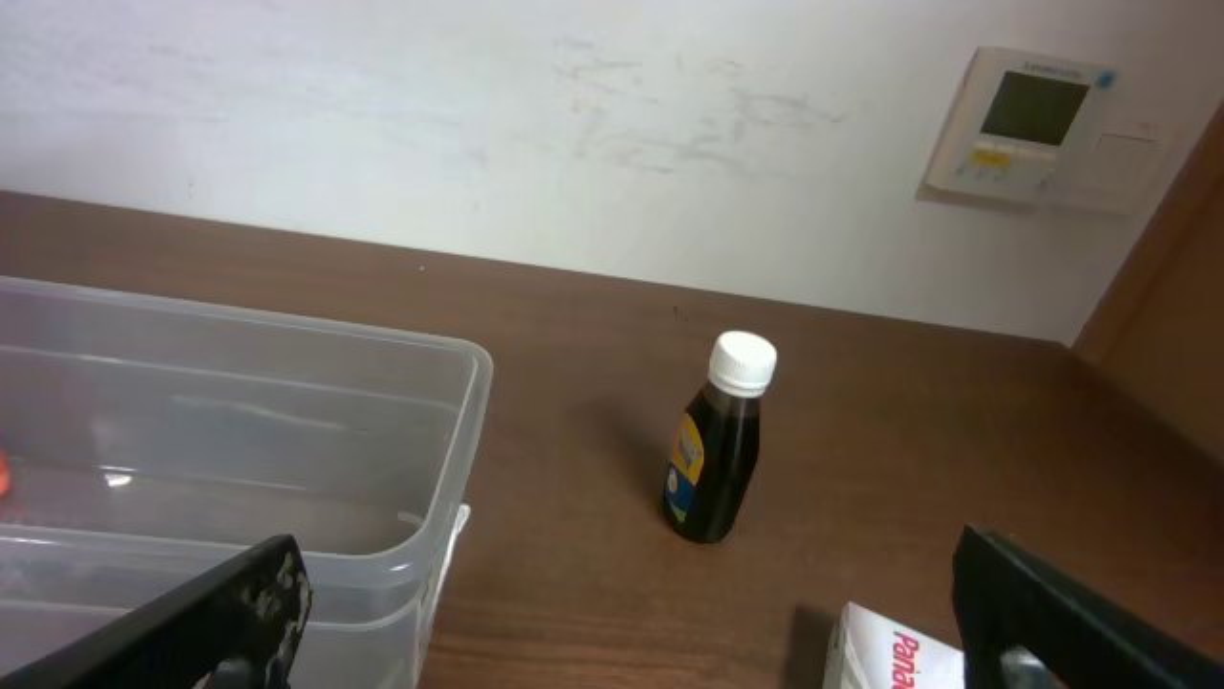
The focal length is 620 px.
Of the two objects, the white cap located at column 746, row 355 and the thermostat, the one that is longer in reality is the thermostat.
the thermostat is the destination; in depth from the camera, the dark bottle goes farther
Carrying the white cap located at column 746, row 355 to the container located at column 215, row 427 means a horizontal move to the left in the frame.
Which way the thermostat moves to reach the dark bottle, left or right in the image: left.
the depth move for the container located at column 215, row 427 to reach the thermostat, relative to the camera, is farther
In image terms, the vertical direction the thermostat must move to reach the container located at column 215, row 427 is down.
